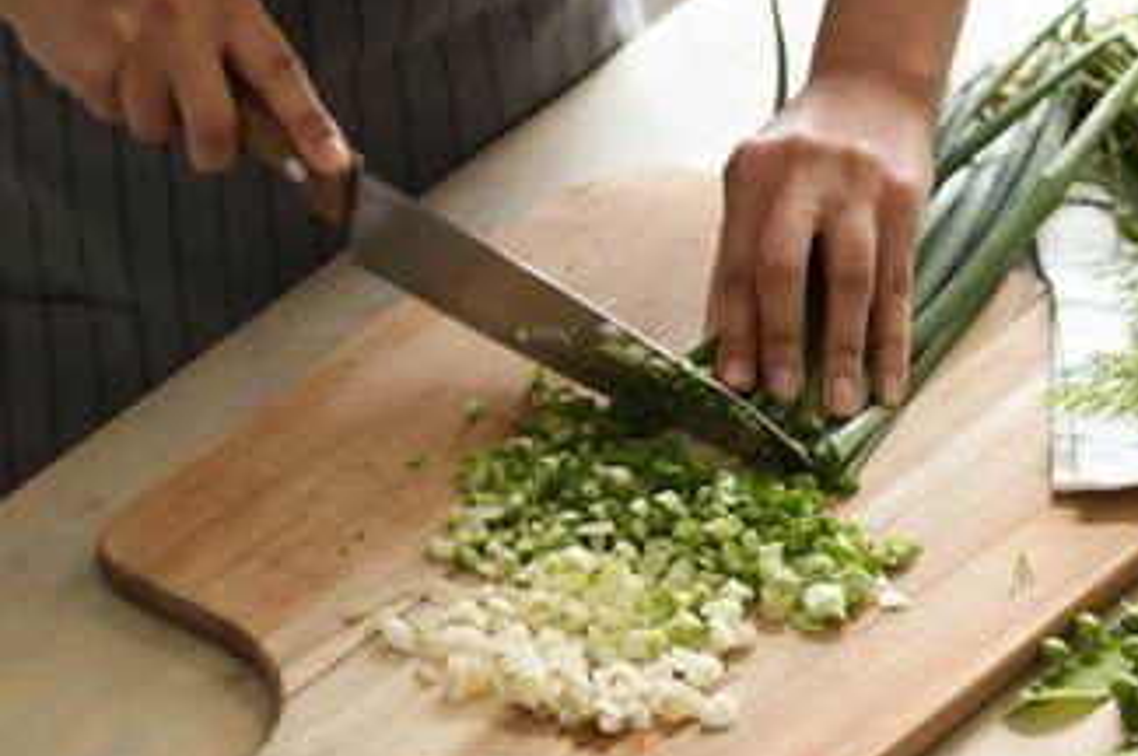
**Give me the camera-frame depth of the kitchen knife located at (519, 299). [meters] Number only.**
1.56

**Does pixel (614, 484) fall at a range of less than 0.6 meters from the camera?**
no

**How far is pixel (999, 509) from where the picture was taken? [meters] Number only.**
1.53

